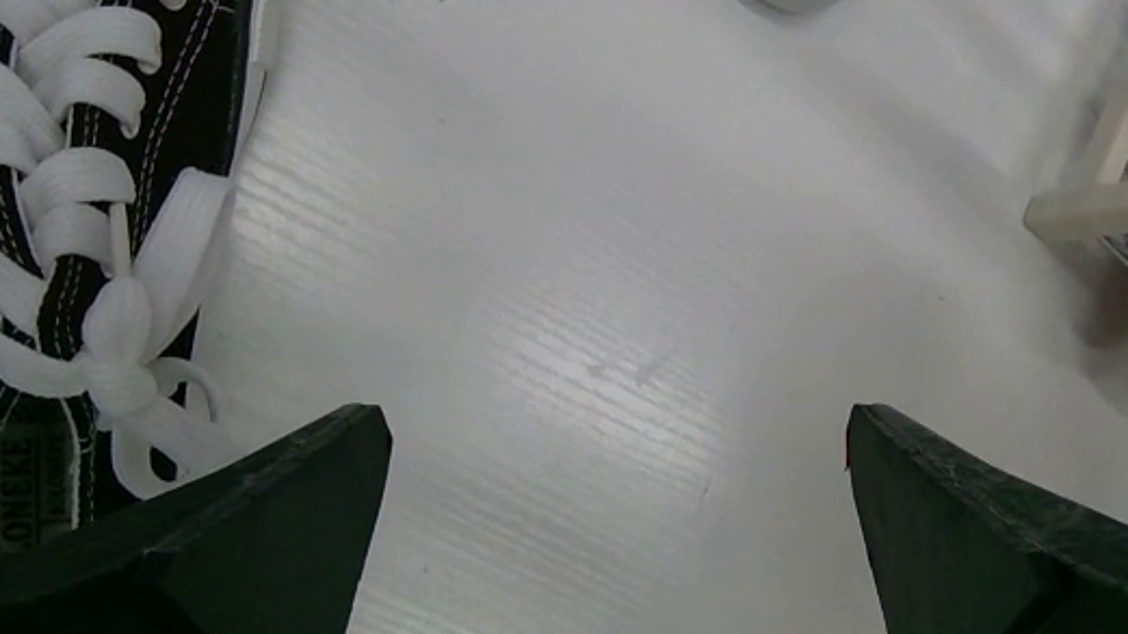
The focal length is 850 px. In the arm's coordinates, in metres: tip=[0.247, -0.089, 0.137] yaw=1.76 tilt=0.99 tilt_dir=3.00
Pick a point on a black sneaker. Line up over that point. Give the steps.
Black sneaker: pixel (111, 14)
Going straight down, the gripper lands at: (450, 390)
Error right in the image ≈ -0.084 m
Error up in the image ≈ 0.083 m
Image right, in the arm's axes = (cos(yaw), sin(yaw)) = (cos(1.76), sin(1.76)) = (-0.188, 0.982)
Image up, in the arm's axes = (-sin(yaw), cos(yaw)) = (-0.982, -0.188)
Move = error right × image right + error up × image up = -0.084 × (-0.188, 0.982) + 0.083 × (-0.982, -0.188) = (-0.066, -0.098) m
Goal = tip + move = (0.247, -0.089) + (-0.066, -0.098) = (0.181, -0.187) m
Distance to move = √((-0.066)² + (-0.098)²) = 0.118 m
Lined up to begin with (within 0.02 m)? 0.118 ≥ 0.02, so no
